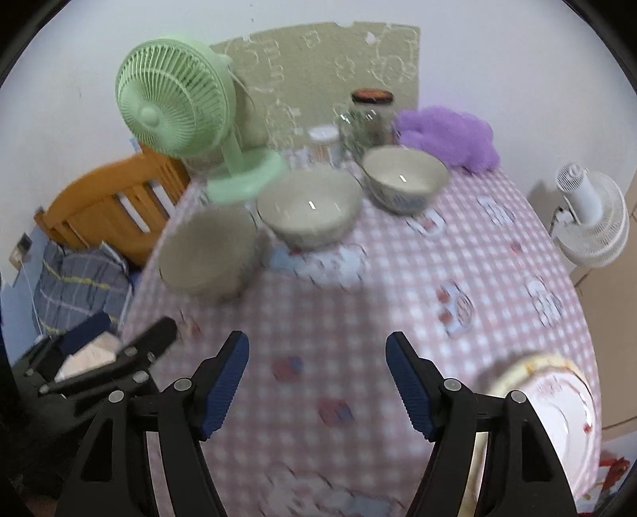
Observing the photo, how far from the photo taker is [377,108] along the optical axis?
12.61 inches

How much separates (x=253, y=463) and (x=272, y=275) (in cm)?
22.0

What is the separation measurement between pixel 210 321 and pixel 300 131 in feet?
1.36

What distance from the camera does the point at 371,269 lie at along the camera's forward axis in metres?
0.29

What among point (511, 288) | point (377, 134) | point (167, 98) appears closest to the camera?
point (167, 98)

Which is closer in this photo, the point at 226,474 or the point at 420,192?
the point at 226,474

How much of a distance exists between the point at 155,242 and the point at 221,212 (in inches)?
24.16

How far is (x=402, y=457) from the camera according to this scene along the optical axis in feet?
0.55

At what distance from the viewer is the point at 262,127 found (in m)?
0.45

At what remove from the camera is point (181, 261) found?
269 millimetres

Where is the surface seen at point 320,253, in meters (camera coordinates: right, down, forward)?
(0.005, -0.025, 0.314)

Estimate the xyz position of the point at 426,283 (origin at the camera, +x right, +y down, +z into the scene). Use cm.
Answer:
(12.9, 1.3, 27.0)

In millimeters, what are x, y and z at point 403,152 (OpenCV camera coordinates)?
(133, -184, 328)

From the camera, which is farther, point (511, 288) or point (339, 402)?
point (511, 288)

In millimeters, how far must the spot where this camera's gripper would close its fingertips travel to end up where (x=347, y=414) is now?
124

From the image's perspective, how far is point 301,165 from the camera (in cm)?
44.4

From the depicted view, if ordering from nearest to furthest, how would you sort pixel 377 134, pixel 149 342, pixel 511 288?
pixel 149 342 < pixel 511 288 < pixel 377 134

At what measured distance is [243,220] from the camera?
270 millimetres

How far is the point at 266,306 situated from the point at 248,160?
0.32 metres

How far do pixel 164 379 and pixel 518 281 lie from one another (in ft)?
1.55

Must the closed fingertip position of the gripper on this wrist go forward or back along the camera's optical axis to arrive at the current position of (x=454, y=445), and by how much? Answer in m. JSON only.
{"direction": "back", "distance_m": 0.083}

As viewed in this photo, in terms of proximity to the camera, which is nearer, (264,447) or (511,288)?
(264,447)

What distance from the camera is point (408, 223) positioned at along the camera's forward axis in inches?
12.86

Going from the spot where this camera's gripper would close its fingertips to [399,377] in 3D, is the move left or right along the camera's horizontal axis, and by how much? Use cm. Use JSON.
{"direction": "right", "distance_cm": 3.4}

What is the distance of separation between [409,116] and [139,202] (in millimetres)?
729

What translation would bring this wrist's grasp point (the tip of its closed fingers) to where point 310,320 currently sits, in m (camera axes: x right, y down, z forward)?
(-0.007, 0.016, 0.133)

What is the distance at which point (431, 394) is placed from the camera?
2.70 inches
